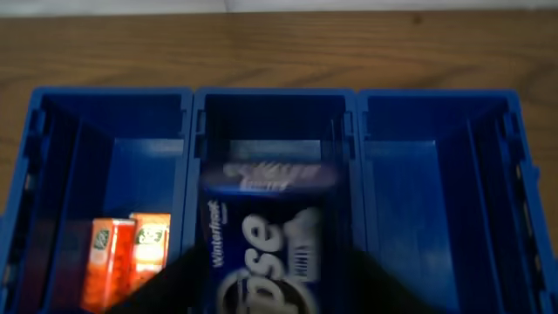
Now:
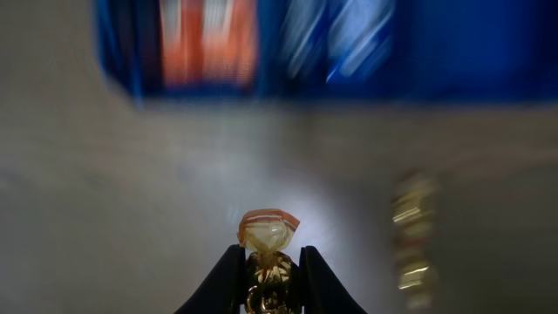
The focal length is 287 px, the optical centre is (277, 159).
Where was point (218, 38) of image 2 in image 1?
[150, 268]
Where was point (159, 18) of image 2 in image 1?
[86, 250]
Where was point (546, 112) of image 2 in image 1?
out of view
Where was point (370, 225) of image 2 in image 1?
out of view
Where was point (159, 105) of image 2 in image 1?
out of view
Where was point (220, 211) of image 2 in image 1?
out of view
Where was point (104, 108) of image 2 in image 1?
out of view
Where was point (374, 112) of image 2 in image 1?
out of view
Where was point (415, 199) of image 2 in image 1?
out of view
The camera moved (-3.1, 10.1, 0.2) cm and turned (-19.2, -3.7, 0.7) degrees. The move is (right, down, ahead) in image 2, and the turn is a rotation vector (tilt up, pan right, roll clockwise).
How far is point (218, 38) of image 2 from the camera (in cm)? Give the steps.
Same point in image 1: (150, 268)
Lens distortion: small
Without the rotation = (150, 268) rotated by (19.2, 3.7, -0.7) degrees = (180, 167)
Parallax in y = 167 − 38 = 129 px
Pixels from centre = 167 − 159 = 8 px
Depth = (focal length × move down − pixels from centre × move ahead) / parallax = (287 × 10.1 − 8 × 0.2) / 129 = (2898.7 − 1.6) / 129 = 2897.1 / 129 = 22.5 cm
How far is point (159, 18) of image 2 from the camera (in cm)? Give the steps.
Same point in image 1: (86, 250)
Lens distortion: small
Without the rotation = (86, 250) rotated by (19.2, 3.7, -0.7) degrees = (120, 151)
Parallax in y = 151 − 18 = 133 px
Pixels from centre = 151 − 159 = -8 px
Depth = (focal length × move down − pixels from centre × move ahead) / parallax = (287 × 10.1 − (-8) × 0.2) / 133 = (2898.7 − (-1.6)) / 133 = 2900.3 / 133 = 21.8 cm
